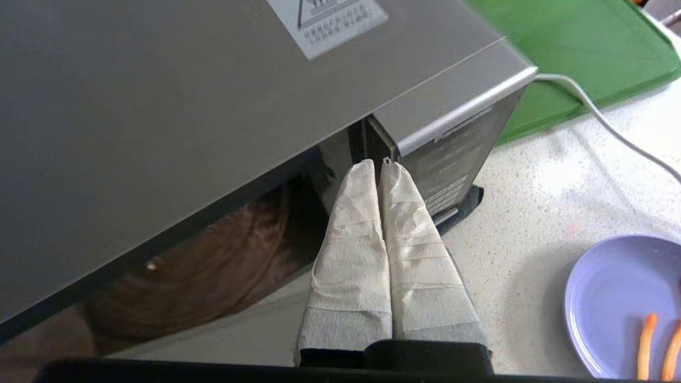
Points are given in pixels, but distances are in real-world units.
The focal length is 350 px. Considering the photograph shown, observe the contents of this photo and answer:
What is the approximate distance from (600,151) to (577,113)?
60mm

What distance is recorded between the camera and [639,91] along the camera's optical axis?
1.545 feet

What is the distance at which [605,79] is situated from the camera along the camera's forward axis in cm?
47.3

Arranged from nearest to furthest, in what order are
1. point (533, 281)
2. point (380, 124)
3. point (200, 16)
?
1. point (380, 124)
2. point (200, 16)
3. point (533, 281)

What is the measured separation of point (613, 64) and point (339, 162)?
0.477m

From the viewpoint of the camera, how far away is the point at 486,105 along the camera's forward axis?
0.199 m

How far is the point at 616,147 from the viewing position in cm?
46.1

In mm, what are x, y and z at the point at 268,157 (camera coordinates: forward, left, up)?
(196, 40, 19)

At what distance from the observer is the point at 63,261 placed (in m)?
0.188

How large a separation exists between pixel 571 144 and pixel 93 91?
1.757 ft

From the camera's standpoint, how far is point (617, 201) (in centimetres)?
43.8

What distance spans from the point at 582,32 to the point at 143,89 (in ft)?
1.857

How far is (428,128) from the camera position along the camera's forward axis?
0.191 metres

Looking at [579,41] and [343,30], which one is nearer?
[343,30]

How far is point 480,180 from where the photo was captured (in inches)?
18.63

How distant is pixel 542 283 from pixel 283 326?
0.319 metres

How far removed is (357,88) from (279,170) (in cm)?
6.6

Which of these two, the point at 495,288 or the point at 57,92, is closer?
the point at 57,92

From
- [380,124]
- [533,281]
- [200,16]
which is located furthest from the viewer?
[533,281]

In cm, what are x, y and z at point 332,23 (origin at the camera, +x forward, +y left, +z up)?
(23.0, 0.5, 11.1)

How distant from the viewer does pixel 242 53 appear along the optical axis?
23.0 cm

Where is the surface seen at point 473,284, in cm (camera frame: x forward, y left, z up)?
(42.6, -16.3, -11.3)

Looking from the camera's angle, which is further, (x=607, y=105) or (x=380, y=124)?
(x=607, y=105)
